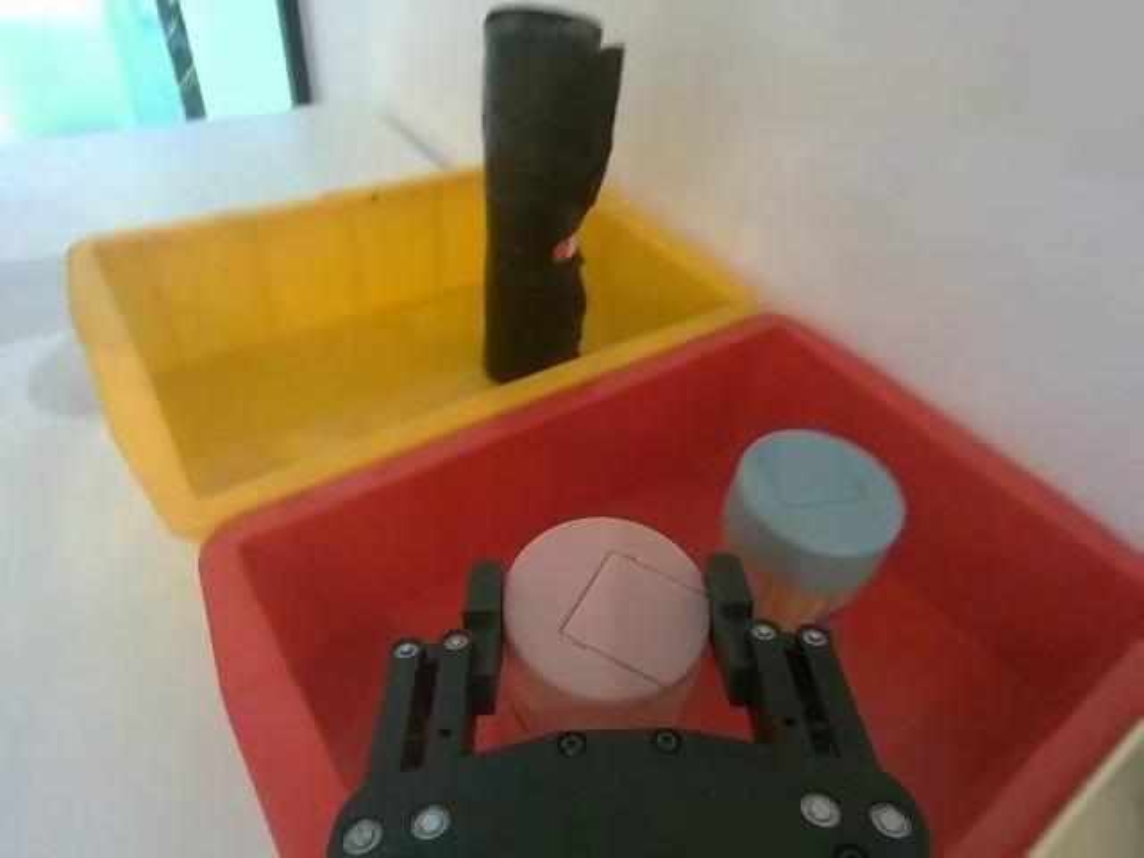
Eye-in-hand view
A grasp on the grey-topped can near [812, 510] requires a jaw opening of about 0.046 m.
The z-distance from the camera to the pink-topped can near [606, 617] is 0.162 m.
